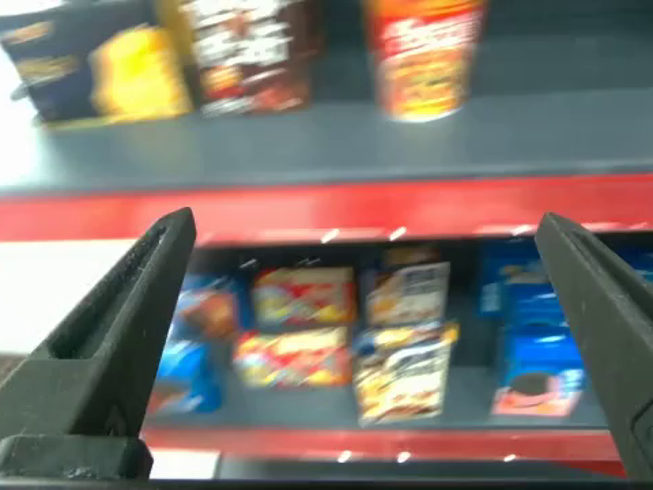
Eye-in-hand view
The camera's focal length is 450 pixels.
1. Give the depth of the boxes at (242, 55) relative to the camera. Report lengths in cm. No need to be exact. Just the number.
39
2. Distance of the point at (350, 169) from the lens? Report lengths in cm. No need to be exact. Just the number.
35
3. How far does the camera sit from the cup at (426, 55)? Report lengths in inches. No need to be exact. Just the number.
14
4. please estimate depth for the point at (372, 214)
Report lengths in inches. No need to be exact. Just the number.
14
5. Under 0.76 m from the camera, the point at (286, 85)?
yes
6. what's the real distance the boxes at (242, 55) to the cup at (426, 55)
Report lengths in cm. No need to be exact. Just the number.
16
